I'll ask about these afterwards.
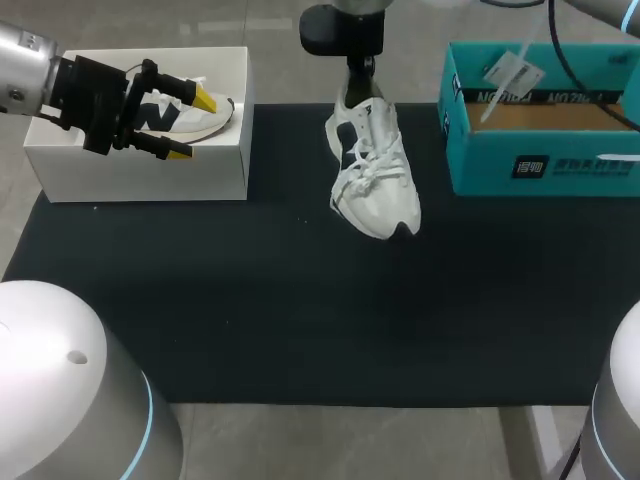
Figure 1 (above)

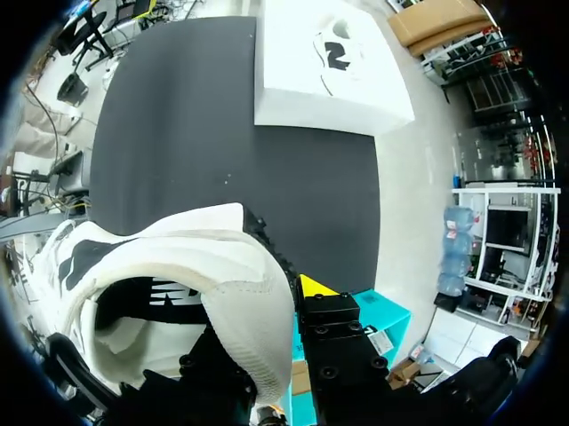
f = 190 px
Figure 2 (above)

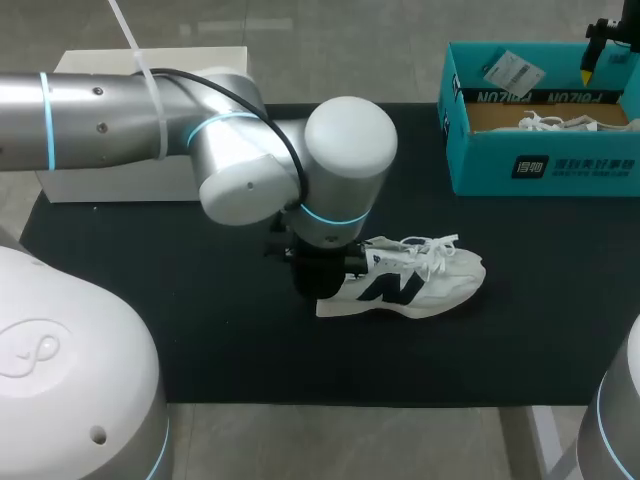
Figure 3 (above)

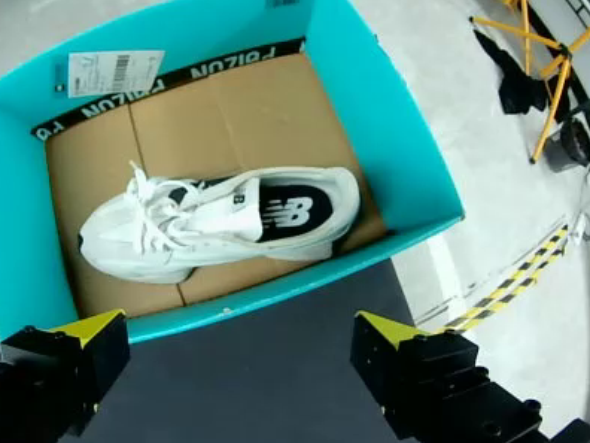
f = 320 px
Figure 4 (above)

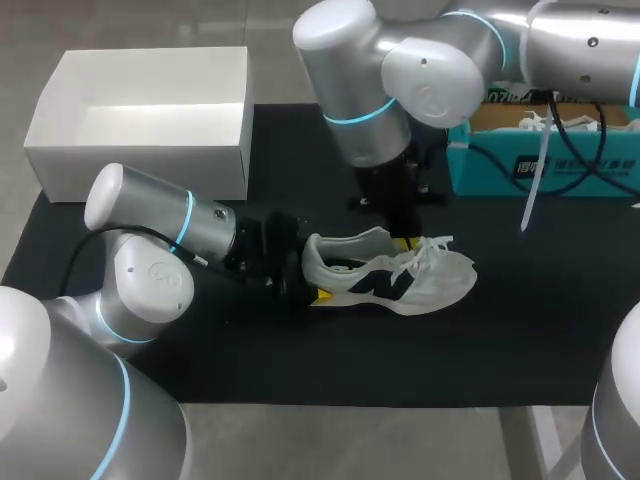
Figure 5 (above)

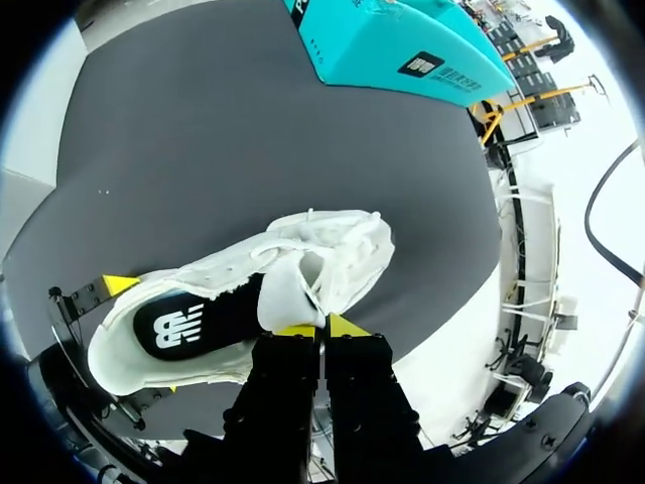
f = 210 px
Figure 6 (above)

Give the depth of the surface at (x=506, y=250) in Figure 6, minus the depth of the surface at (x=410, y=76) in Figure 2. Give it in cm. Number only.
29.9
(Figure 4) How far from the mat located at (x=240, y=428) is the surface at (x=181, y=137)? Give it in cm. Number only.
36.8
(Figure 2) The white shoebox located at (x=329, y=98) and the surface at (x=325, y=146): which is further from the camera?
surface at (x=325, y=146)
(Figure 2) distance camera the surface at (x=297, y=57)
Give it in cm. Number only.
36.3
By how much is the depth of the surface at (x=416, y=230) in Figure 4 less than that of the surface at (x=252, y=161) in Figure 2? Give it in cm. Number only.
7.1
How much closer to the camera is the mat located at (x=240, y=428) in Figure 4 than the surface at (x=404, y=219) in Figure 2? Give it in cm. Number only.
115.7
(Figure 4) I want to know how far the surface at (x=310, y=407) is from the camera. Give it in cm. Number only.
33.7
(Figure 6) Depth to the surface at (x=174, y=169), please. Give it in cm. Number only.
17.3
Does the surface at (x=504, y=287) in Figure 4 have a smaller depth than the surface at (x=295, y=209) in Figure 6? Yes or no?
No.
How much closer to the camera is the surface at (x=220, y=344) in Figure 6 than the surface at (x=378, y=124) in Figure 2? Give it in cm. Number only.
18.1
